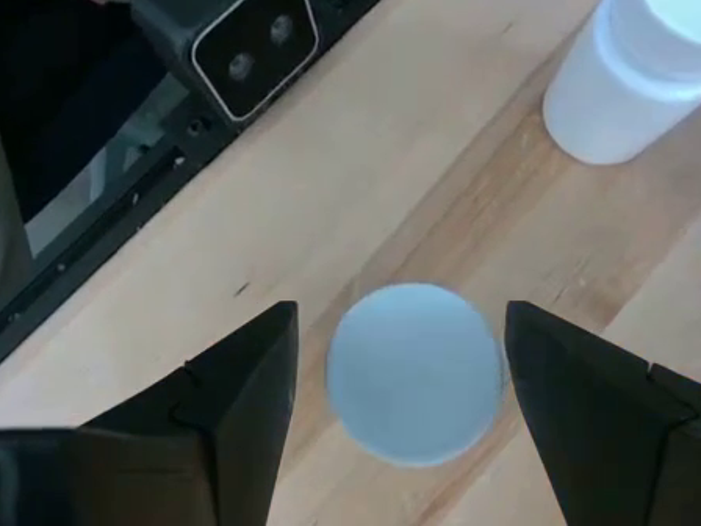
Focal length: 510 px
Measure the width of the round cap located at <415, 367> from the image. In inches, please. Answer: 1.4 in.
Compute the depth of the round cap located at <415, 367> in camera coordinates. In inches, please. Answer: 3.9 in.
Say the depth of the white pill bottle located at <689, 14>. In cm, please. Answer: 11.5 cm.
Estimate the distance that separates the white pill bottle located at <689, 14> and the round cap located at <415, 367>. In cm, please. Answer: 10.1 cm.
